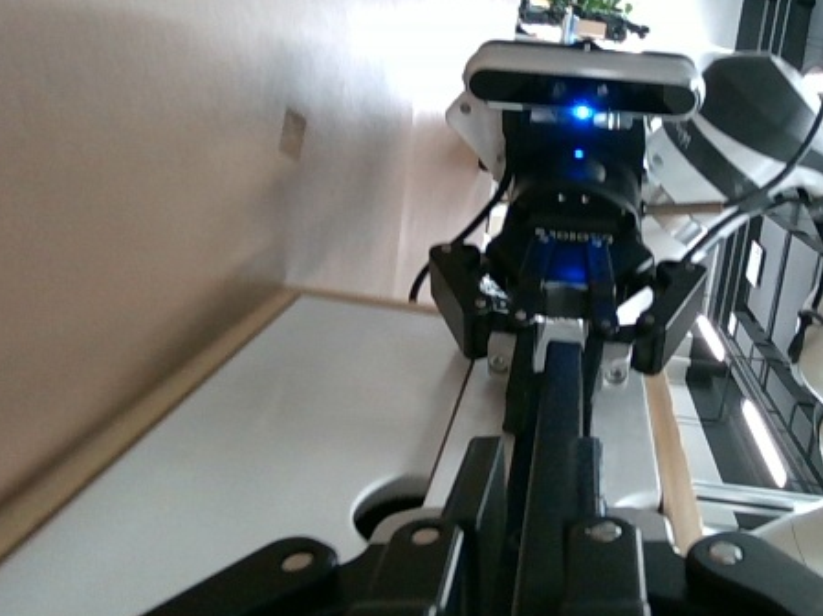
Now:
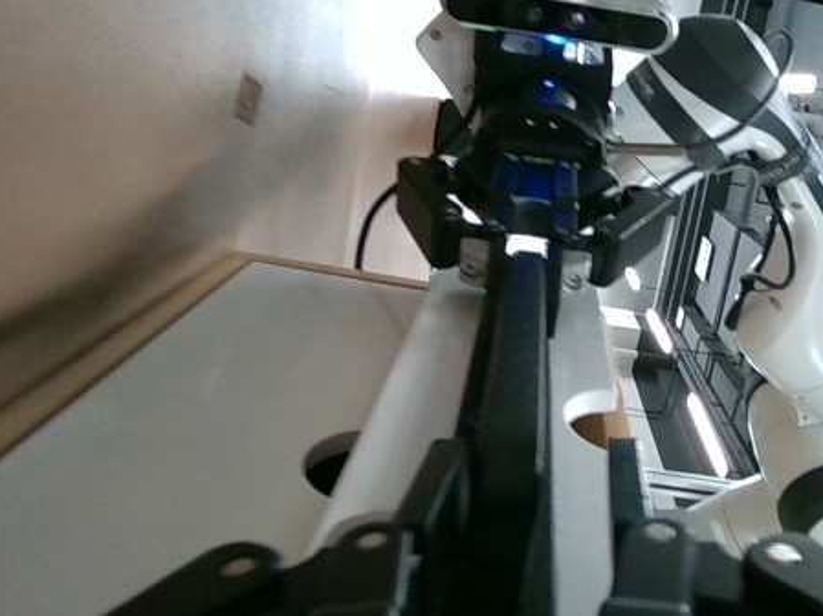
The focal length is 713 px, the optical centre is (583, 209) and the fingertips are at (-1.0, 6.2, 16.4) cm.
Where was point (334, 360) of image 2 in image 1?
[385, 400]
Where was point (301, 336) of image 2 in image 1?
[351, 375]
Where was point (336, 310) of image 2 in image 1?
[387, 348]
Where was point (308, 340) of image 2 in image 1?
[359, 379]
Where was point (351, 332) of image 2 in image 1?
[403, 372]
